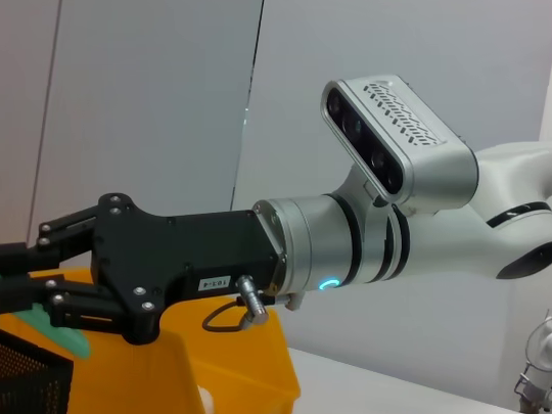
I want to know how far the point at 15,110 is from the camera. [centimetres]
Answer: 52.0 cm
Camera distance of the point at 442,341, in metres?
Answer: 0.840 m
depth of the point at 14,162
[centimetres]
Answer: 52.7 cm
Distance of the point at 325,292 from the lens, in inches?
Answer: 34.9 in
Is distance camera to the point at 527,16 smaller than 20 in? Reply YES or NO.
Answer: NO
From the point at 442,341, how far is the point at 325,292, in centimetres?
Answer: 16.7 cm
